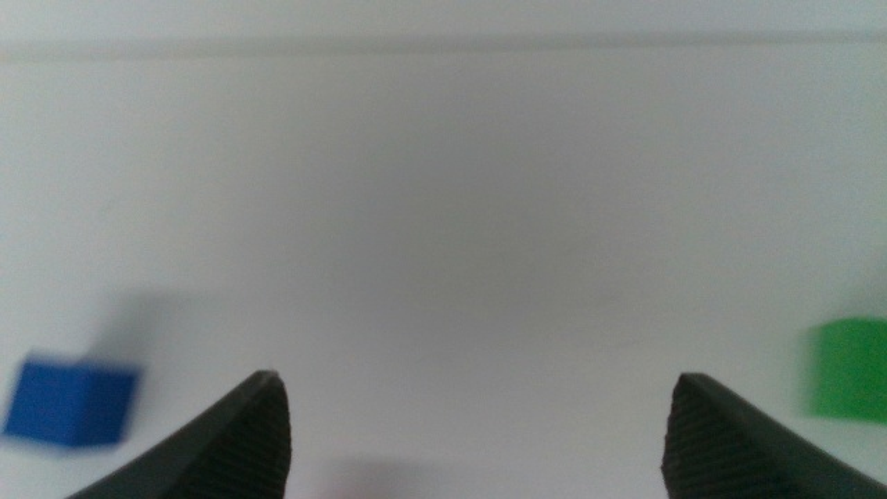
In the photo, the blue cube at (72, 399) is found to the left of the gripper.
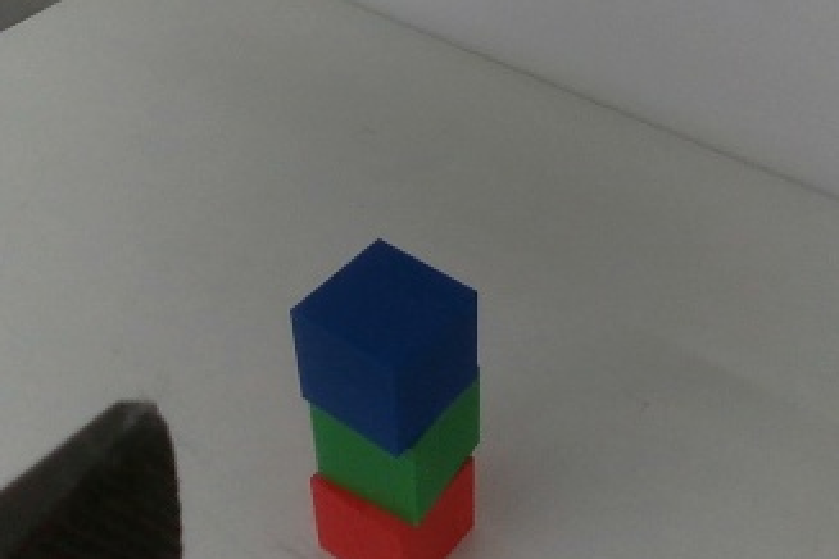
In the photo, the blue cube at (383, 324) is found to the left of the gripper.
